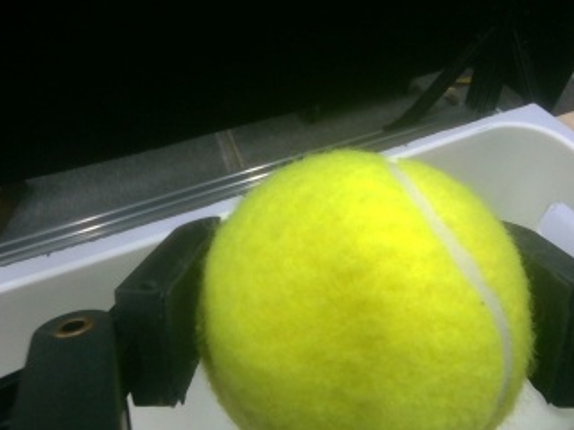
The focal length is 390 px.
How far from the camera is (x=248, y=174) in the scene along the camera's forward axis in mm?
1222

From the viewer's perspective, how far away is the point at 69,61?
2.760ft

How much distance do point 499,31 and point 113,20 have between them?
3.397 feet

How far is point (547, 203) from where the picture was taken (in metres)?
0.146

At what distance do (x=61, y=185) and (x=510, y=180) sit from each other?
138.2 centimetres

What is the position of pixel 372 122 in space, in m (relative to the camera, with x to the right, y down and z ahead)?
(0.307, -0.331, 1.379)

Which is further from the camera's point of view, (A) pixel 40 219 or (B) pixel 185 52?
(A) pixel 40 219

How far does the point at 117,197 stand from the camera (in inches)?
48.30

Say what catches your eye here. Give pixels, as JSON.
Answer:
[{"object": "ball", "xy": [366, 296]}]

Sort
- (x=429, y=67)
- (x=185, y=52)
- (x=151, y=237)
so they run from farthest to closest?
(x=429, y=67), (x=185, y=52), (x=151, y=237)

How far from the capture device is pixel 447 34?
1.099 m

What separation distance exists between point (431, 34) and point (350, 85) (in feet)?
0.871

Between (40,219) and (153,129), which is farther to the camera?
(40,219)

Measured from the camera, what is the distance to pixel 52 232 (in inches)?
45.00

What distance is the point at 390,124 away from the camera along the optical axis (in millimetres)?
1372

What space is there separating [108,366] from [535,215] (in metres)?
0.161

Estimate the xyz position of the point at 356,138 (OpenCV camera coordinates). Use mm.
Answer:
(239, -262, 1328)

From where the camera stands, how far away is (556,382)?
0.067 m
